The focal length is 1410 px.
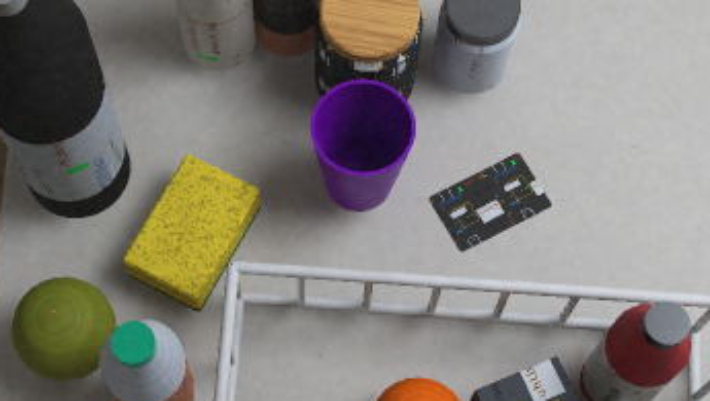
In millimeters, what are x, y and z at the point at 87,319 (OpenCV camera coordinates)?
(-201, 90, 1045)

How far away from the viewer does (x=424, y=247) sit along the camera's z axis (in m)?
1.15

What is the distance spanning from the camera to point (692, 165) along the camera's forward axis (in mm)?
1178

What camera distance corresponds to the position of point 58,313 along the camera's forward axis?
1.04m

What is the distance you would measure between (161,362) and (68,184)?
0.19m

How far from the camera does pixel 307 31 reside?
1173 millimetres

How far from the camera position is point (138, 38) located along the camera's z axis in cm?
120.7

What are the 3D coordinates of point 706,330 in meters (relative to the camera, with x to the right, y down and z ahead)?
(0.275, 0.102, 1.128)

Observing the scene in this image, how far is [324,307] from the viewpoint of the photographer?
1116 mm

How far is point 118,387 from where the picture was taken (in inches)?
38.42

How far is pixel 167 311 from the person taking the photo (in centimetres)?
112.1

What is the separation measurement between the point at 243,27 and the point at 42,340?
0.30 metres
